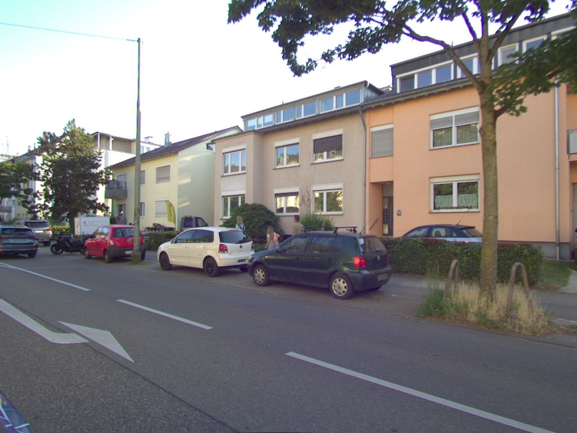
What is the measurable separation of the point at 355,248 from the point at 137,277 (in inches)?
265

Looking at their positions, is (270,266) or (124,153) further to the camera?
(124,153)

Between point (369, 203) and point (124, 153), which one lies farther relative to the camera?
point (124, 153)

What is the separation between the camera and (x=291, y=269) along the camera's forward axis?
332 inches

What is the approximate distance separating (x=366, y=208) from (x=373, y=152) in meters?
2.96

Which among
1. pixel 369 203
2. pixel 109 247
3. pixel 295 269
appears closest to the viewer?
pixel 295 269

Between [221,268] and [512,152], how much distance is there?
515 inches

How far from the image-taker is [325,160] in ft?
71.4

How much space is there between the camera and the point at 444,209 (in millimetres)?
17165

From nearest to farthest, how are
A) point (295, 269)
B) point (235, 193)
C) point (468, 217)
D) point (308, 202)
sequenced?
1. point (295, 269)
2. point (468, 217)
3. point (308, 202)
4. point (235, 193)

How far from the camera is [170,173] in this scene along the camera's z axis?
32469mm

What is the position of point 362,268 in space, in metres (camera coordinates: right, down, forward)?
(1.52, 1.04, 7.46)

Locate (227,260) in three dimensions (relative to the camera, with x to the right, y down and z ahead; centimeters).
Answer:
(-179, 125, 1054)

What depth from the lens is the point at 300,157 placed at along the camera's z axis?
2285 cm

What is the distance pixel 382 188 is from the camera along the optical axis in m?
21.0

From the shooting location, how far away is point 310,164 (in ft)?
73.3

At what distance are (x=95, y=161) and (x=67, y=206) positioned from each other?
5.25m

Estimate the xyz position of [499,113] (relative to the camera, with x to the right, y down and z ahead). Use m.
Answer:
(3.56, -1.68, 6.18)

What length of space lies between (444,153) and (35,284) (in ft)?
54.6

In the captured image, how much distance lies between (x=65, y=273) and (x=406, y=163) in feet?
50.7

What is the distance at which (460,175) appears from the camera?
16920 millimetres

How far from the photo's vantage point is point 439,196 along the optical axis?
17.6 m

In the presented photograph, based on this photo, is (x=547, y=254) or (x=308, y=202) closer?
(x=547, y=254)
